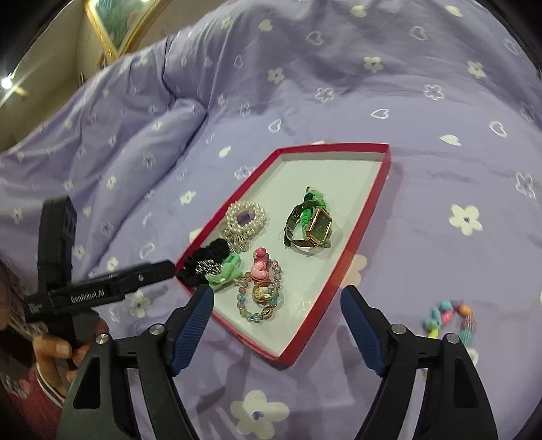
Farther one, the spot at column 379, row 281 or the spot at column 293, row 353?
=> spot at column 379, row 281
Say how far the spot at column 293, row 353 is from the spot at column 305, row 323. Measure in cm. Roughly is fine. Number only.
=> 3
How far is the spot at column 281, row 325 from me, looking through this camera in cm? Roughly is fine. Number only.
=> 18
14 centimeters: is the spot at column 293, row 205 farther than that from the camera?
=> yes
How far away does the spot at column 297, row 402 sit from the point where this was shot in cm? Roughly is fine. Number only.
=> 11
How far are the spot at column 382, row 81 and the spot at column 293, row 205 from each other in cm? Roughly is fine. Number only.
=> 34
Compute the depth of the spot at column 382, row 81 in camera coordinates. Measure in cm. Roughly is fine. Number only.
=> 31
